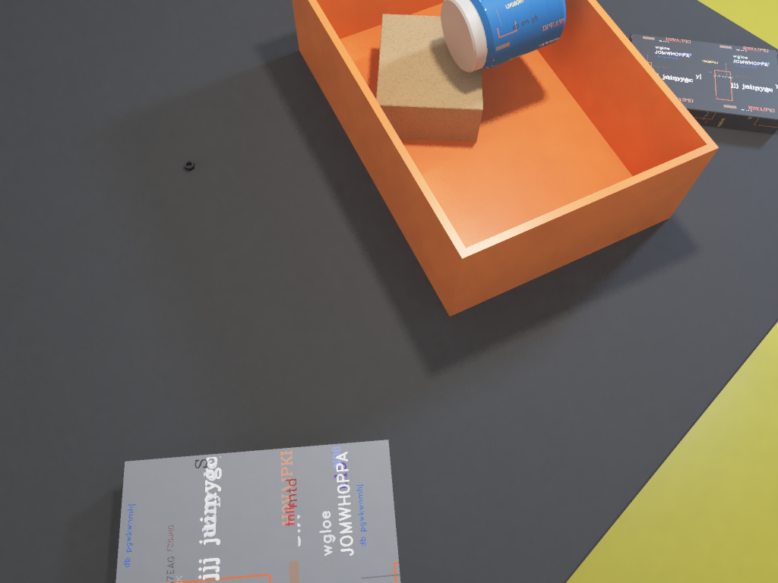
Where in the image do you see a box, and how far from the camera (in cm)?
[425, 82], 74.2 cm

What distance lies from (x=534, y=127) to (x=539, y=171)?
5.9 centimetres

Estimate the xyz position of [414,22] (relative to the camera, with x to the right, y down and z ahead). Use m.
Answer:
(0.028, -0.296, 0.779)

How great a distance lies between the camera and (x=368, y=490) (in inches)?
23.18

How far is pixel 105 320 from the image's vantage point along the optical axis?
685mm

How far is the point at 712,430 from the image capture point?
1.59 m

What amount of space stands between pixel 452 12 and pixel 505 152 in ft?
0.52

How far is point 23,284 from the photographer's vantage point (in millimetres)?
701

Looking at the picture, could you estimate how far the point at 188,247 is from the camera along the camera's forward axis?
2.363 ft

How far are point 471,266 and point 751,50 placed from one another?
0.47 metres

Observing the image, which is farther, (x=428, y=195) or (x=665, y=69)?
(x=665, y=69)

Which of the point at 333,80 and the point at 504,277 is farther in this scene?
the point at 333,80

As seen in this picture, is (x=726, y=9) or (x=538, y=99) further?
(x=726, y=9)

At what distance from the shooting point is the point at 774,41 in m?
2.10

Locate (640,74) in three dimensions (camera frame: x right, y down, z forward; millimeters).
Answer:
(242, -208, 679)

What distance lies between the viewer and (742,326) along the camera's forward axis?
2.255ft

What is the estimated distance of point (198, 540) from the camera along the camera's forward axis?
22.47 inches

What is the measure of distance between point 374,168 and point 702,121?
37.4 cm
